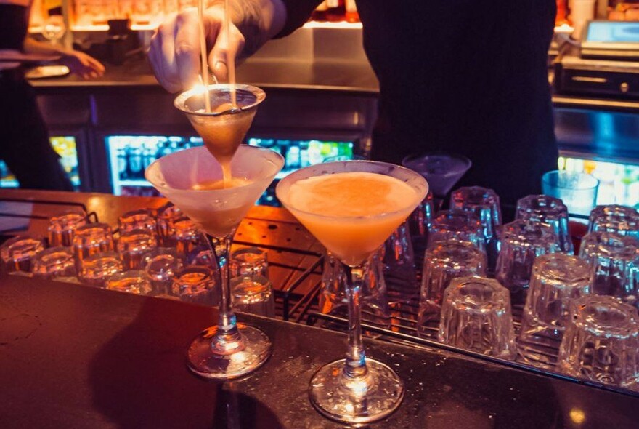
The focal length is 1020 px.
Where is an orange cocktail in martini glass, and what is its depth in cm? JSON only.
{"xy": [352, 239], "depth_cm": 72.0}
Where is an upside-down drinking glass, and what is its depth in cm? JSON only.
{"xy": [483, 213], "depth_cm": 104.5}
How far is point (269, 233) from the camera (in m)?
1.110
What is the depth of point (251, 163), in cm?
80.6
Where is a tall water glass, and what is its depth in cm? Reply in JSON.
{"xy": [550, 305], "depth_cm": 85.6}
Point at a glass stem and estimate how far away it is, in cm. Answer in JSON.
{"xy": [226, 313], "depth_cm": 77.9}
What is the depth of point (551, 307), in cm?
85.6
